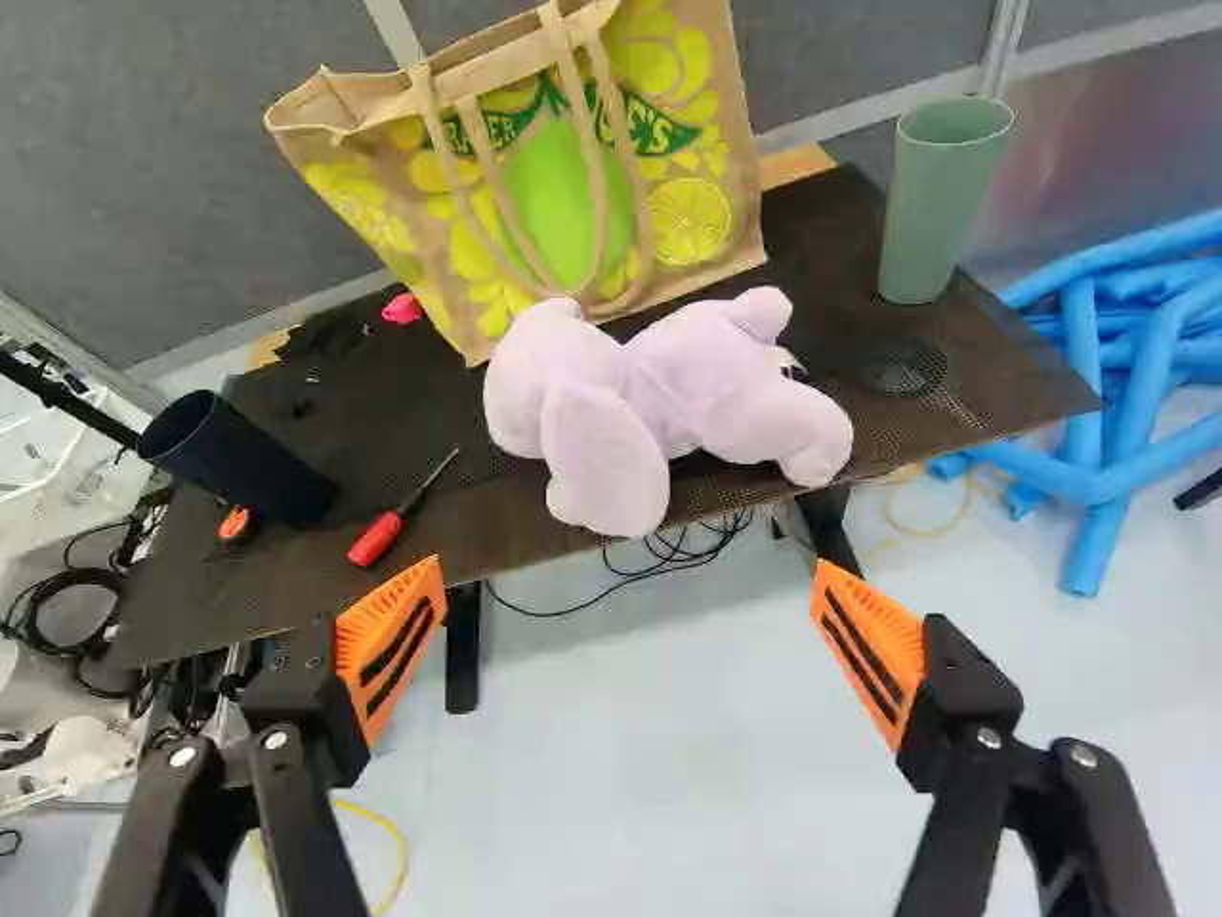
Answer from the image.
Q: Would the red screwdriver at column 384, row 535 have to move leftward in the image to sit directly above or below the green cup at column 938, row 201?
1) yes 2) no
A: 2
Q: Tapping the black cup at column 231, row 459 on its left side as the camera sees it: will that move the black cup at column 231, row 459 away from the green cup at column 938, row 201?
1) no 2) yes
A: 1
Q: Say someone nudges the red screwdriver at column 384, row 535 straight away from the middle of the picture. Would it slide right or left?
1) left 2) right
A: 1
